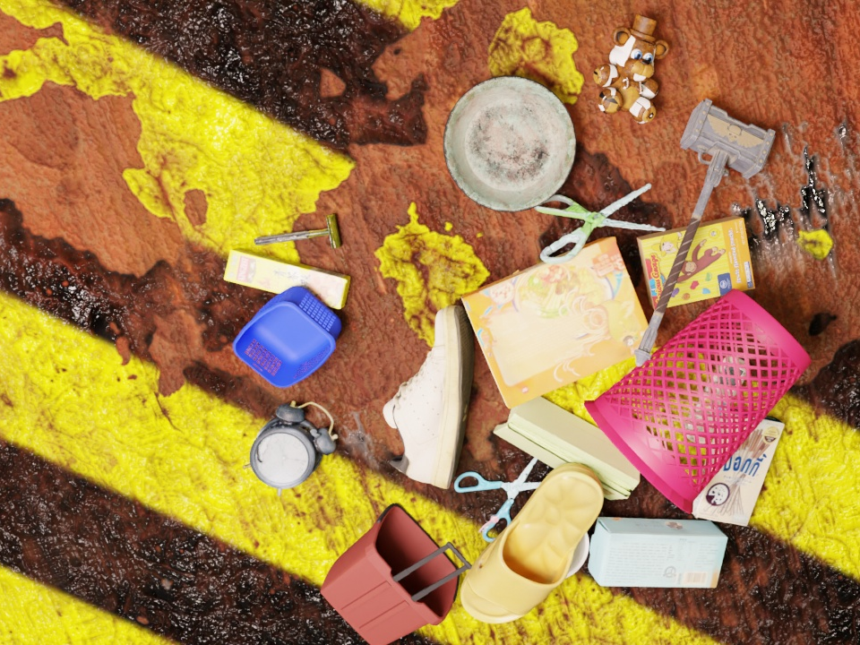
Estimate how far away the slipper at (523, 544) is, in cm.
103.2
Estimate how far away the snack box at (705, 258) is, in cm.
102.2
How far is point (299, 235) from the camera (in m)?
1.00
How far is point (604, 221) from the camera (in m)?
0.96
